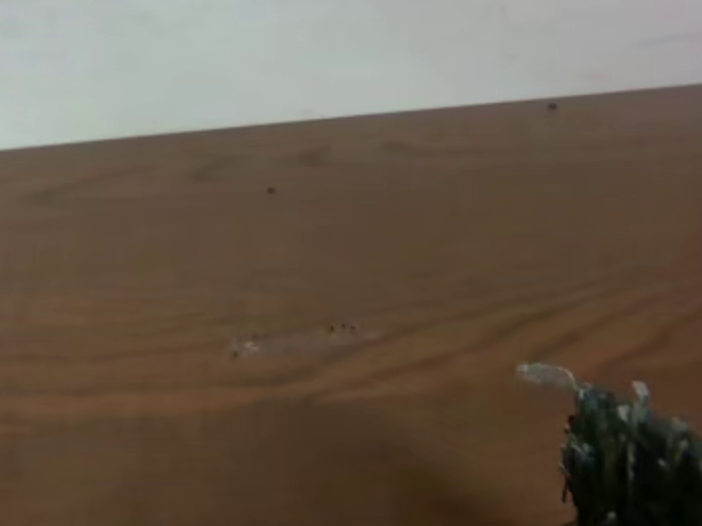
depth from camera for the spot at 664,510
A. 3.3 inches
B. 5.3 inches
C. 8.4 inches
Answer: A
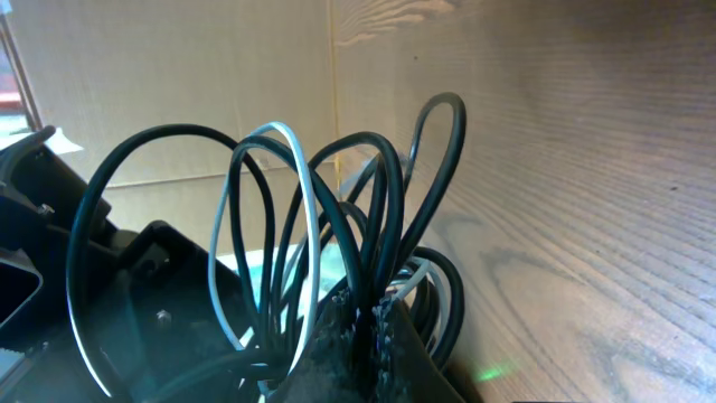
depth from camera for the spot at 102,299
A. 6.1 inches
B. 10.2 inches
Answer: A
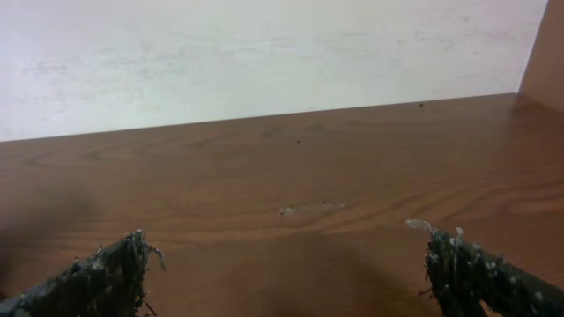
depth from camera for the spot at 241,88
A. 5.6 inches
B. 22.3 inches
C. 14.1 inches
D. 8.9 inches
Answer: B
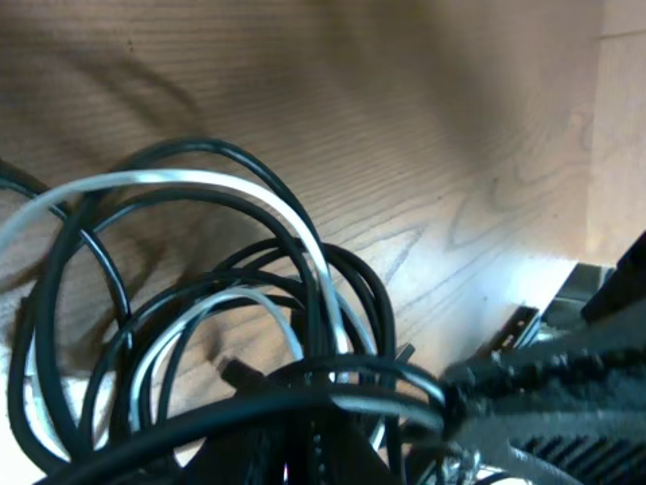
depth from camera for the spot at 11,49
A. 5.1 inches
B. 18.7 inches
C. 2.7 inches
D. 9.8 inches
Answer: A
